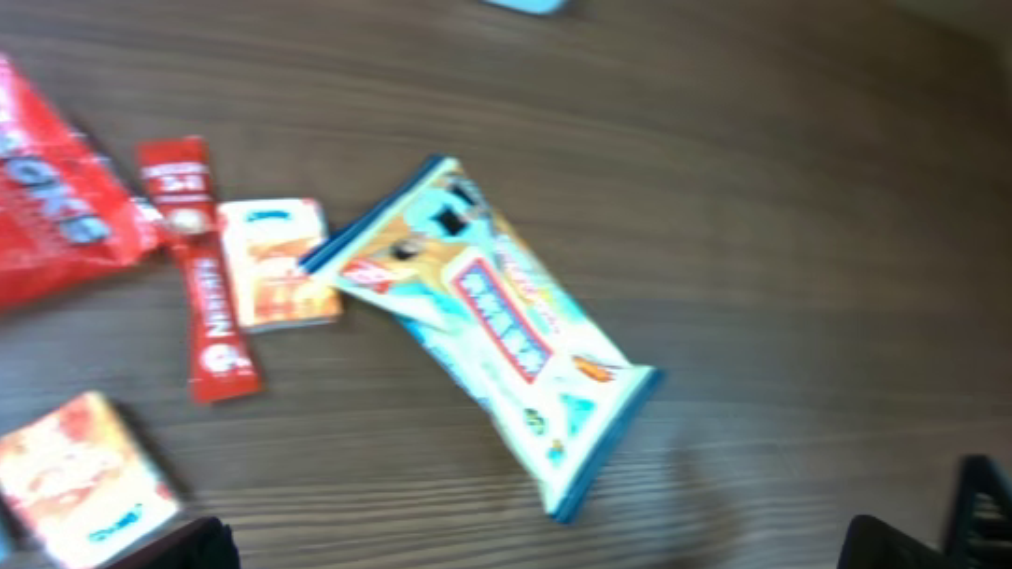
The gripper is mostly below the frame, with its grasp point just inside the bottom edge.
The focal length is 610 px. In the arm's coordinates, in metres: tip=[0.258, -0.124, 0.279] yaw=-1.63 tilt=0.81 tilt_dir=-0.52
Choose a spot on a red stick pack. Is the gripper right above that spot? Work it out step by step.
Red stick pack: at (174, 161)
Going straight down, the gripper lands at: (322, 504)
Error right in the image ≈ -0.101 m
Error up in the image ≈ 0.191 m
Image right, in the arm's axes = (cos(yaw), sin(yaw)) = (cos(-1.63), sin(-1.63)) = (-0.059, -0.998)
Image up, in the arm's axes = (-sin(yaw), cos(yaw)) = (0.998, -0.059)
Move = error right * image right + error up * image up = -0.101 * (-0.059, -0.998) + 0.191 * (0.998, -0.059) = (0.197, 0.090) m
New position = tip + move = (0.258, -0.124) + (0.197, 0.090) = (0.455, -0.034) m
Distance to move = sqrt(0.197^2 + 0.090^2) = 0.217 m
Lined up (within 0.02 m)? 0.217 >= 0.02, so no
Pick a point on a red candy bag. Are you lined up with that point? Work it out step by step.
Red candy bag: at (45, 226)
Going straight down, the gripper lands at: (322, 504)
Error right in the image ≈ -0.147 m
Error up in the image ≈ 0.133 m
Image right, in the arm's axes = (cos(yaw), sin(yaw)) = (cos(-1.63), sin(-1.63)) = (-0.059, -0.998)
Image up, in the arm's axes = (-sin(yaw), cos(yaw)) = (0.998, -0.059)
Move = error right * image right + error up * image up = -0.147 * (-0.059, -0.998) + 0.133 * (0.998, -0.059) = (0.141, 0.139) m
New position = tip + move = (0.258, -0.124) + (0.141, 0.139) = (0.399, 0.015) m
Distance to move = sqrt(0.141^2 + 0.139^2) = 0.198 m
Lined up (within 0.02 m)? 0.198 >= 0.02, so no
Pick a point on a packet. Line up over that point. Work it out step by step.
Packet: at (432, 258)
Going straight down, the gripper lands at: (322, 504)
Error right in the image ≈ 0.044 m
Error up in the image ≈ 0.143 m
Image right, in the arm's axes = (cos(yaw), sin(yaw)) = (cos(-1.63), sin(-1.63)) = (-0.059, -0.998)
Image up, in the arm's axes = (-sin(yaw), cos(yaw)) = (0.998, -0.059)
Move = error right * image right + error up * image up = 0.044 * (-0.059, -0.998) + 0.143 * (0.998, -0.059) = (0.140, -0.052) m
New position = tip + move = (0.258, -0.124) + (0.140, -0.052) = (0.398, -0.176) m
Distance to move = sqrt(0.140^2 + (-0.052)^2) = 0.149 m
Lined up to begin with (within 0.02 m)? 0.149 >= 0.02, so no
